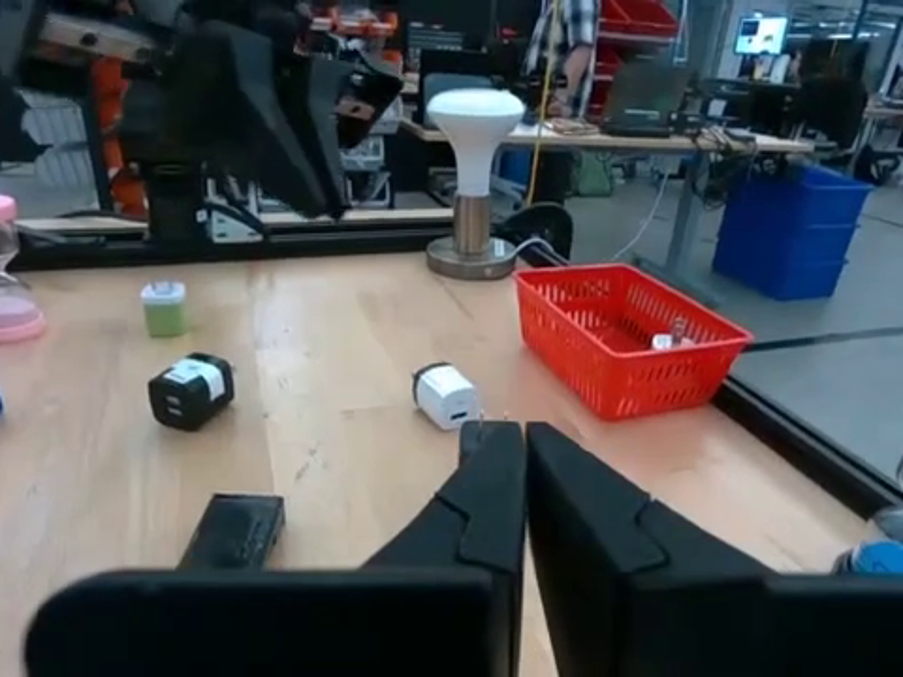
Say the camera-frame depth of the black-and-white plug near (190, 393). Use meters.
0.354 m
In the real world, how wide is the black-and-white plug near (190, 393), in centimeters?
5.3 cm
